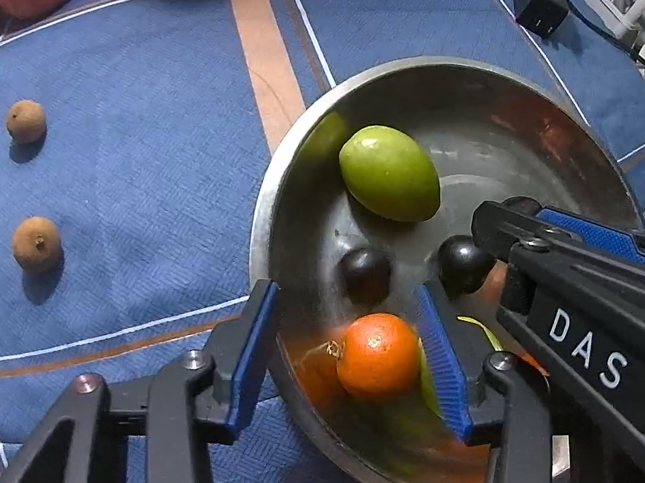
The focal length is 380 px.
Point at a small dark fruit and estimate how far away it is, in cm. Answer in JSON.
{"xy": [363, 267], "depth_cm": 16.1}
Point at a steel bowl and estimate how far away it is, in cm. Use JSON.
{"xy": [496, 140], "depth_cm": 22.4}
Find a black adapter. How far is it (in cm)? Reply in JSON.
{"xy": [540, 4], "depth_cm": 27.3}
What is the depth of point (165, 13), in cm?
21.9
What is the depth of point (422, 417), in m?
0.149
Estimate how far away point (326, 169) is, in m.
0.179
